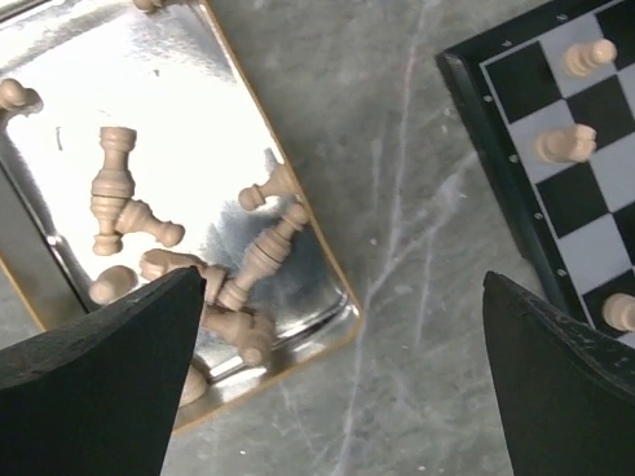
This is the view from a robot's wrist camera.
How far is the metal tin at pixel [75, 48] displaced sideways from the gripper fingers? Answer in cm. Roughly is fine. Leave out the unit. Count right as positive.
-13
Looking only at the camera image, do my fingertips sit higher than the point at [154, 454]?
yes
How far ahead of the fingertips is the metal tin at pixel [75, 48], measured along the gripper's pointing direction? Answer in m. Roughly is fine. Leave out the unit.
0.14
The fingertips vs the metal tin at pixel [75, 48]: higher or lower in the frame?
lower
